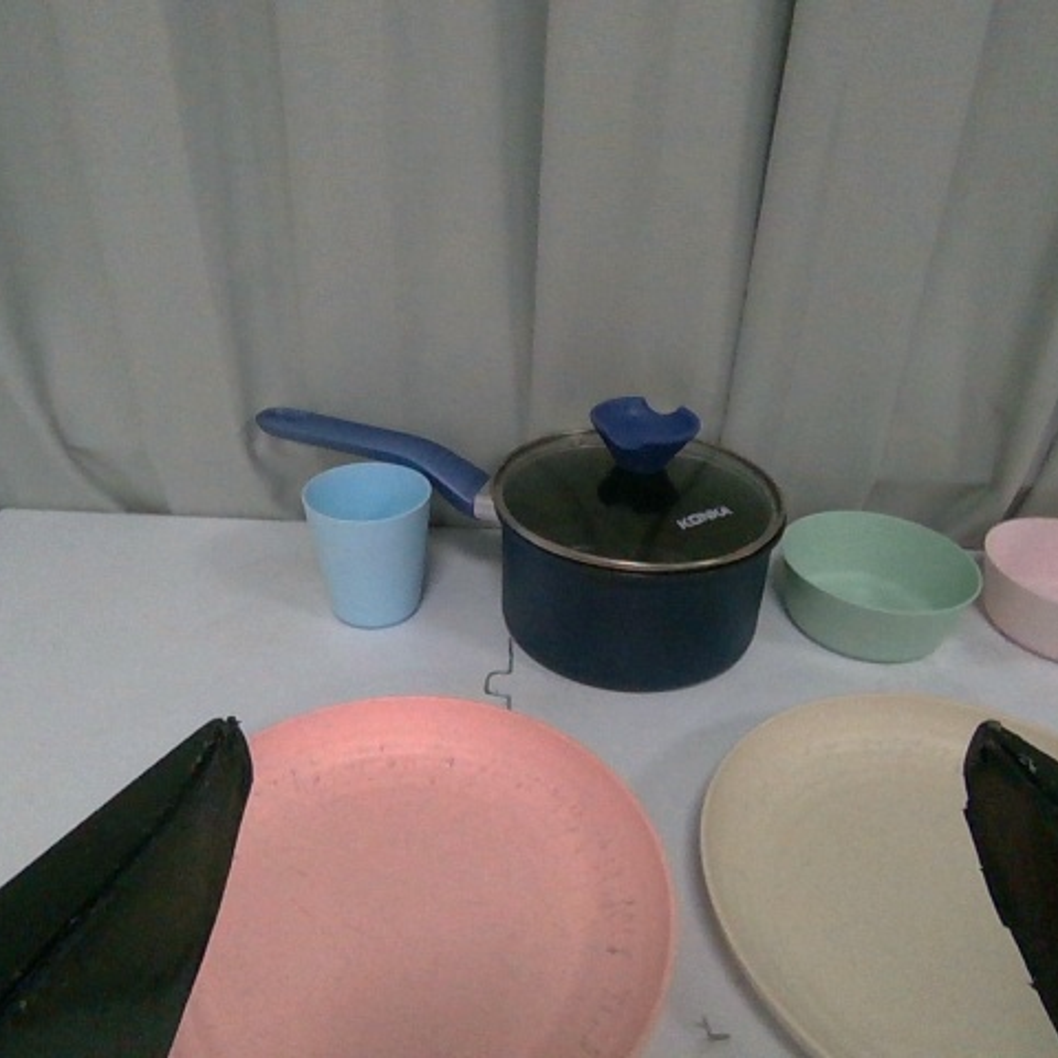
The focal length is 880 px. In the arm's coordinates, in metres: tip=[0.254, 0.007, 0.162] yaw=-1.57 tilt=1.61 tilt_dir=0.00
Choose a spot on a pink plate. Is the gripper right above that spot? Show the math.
Pink plate: at (433, 884)
Going straight down, the gripper lands: below the picture
Gap right in the picture ≈ -0.032 m
Gap up in the picture ≈ 0.191 m
Picture right, in the arm's axes = (cos(yaw), sin(yaw)) = (cos(-1.57), sin(-1.57)) = (0.001, -1.000)
Picture up, in the arm's axes = (-sin(yaw), cos(yaw)) = (1.000, 0.001)
Move = gap right × picture right + gap up × picture up = -0.032 × (0.001, -1.000) + 0.191 × (1.000, 0.001) = (0.191, 0.032) m
New position = tip + move = (0.254, 0.007) + (0.191, 0.032) = (0.445, 0.039) m
Length of the move = √(0.191² + 0.032²) = 0.194 m
Lined up (within 0.02 m)? 0.194 ≥ 0.02, so no
